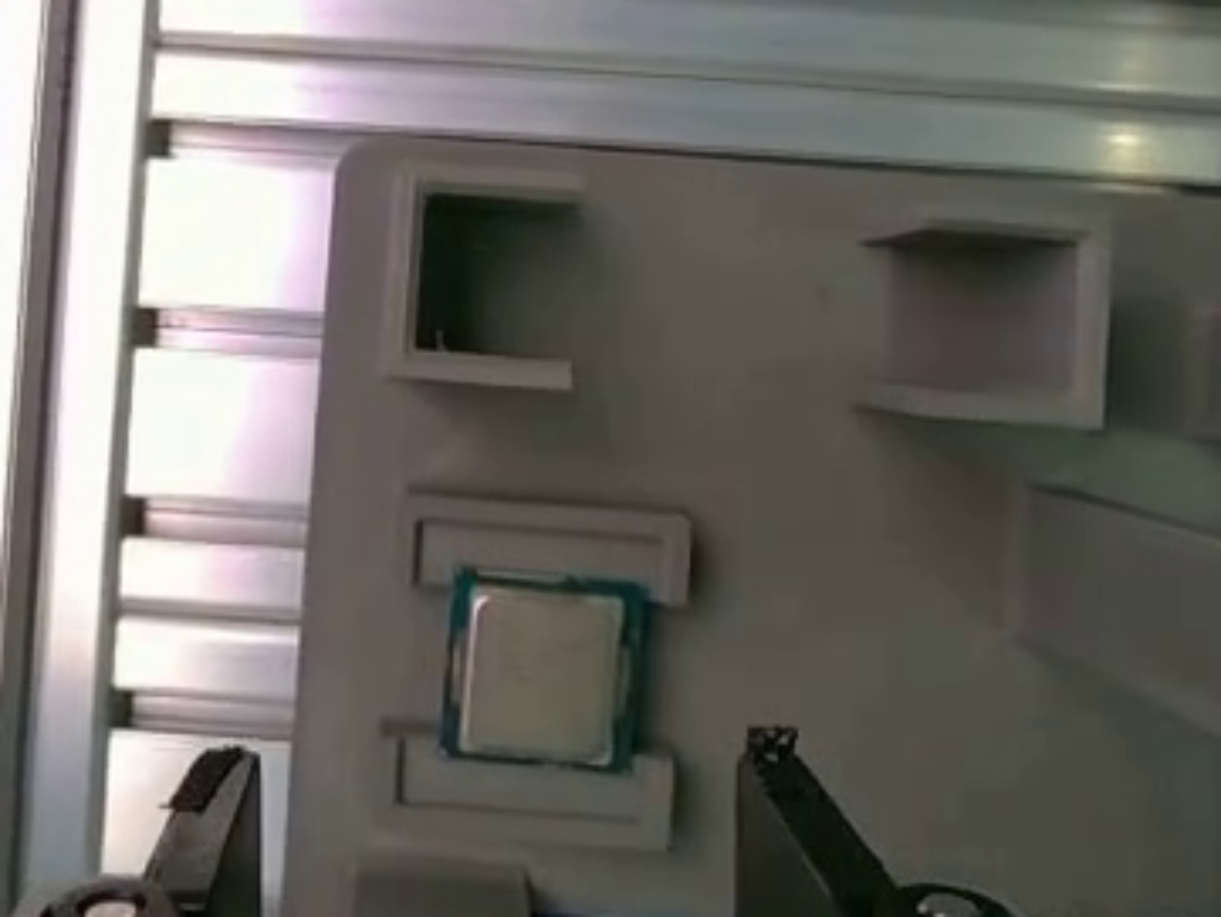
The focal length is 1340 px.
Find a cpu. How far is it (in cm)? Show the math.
Location: (542, 664)
Endpoints: (448, 663), (644, 679)
Size in the image = √((644 - 448)² + (679 - 663)²) = 197 px
Actual size ≈ 3.8 cm
Distance from the camera = focal length · actual size / size in the image = 1340 · 3.8 / 197 = 25.8 cm
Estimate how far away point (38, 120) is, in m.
0.284
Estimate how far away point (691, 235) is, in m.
0.274
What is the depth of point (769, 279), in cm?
27.4
